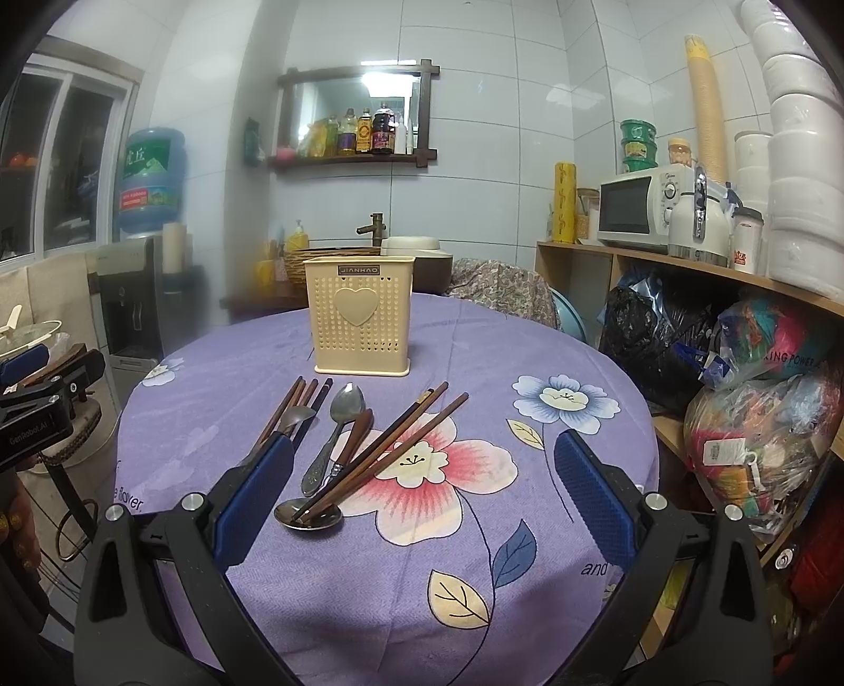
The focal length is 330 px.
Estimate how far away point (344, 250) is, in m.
1.017
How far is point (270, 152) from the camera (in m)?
1.216
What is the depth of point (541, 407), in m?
0.357
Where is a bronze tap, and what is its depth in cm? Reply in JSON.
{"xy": [376, 227], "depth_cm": 129.8}
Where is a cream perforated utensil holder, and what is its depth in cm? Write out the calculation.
Pixel: (358, 298)
Edge pixels: (310, 316), (409, 316)
Span in pixels = 409 - 310 = 99 px
Real span: about 13.0 cm
Distance = focal length * real span / span in pixels = 330 * 13.0 / 99 = 43.3 cm
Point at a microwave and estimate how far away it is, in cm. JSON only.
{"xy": [637, 203], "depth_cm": 78.3}
